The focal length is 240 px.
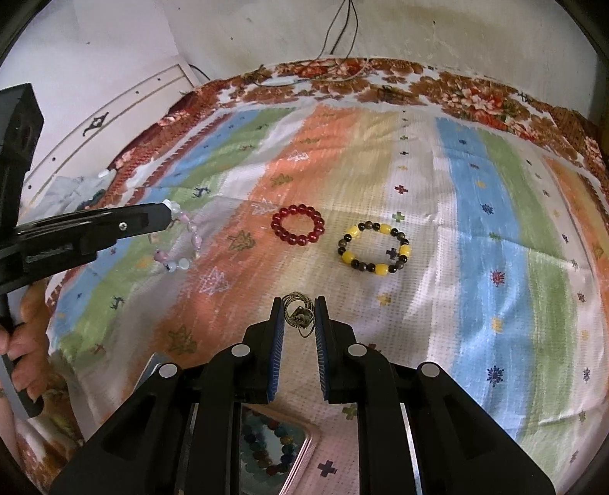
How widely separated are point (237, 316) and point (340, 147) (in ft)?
1.139

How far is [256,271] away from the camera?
275mm

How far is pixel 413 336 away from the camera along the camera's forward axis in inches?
7.74

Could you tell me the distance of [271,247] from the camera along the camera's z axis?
295mm

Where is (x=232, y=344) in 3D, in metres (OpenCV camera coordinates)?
(-0.074, 0.099, 0.222)

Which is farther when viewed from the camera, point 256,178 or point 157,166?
point 157,166

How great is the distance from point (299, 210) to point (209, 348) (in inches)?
8.33

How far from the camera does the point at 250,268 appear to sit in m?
0.279

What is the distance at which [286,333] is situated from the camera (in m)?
0.221

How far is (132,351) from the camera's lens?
0.214 meters

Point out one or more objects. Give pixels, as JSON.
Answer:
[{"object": "brass chain", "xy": [299, 311]}]

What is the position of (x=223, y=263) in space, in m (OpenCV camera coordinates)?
(-0.102, 0.021, 0.287)

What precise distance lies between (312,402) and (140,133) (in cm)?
107.9

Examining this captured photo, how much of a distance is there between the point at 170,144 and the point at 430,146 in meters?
0.719

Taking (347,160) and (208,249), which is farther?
(347,160)

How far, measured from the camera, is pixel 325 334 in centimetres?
8.9

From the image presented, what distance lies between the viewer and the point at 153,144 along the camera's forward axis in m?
0.644

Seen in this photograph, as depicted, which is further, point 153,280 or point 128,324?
point 153,280
